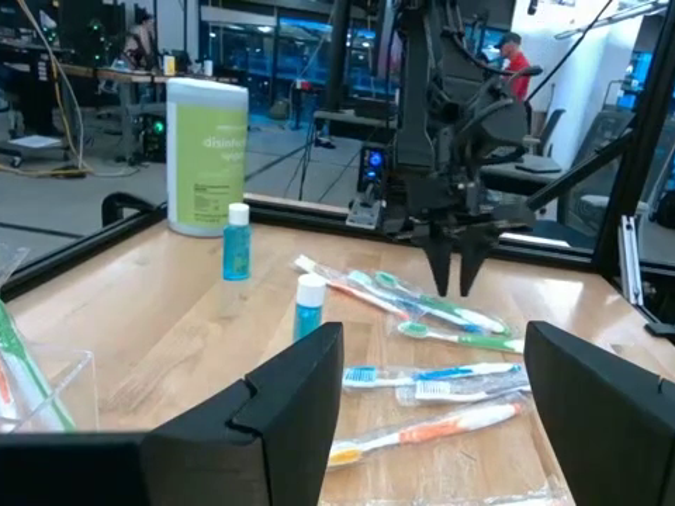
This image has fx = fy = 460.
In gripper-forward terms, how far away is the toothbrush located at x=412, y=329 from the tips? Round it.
Roughly 0.34 meters
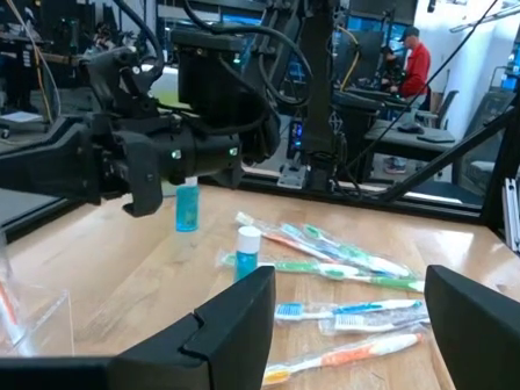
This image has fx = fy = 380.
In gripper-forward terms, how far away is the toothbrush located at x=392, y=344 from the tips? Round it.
Roughly 0.21 meters
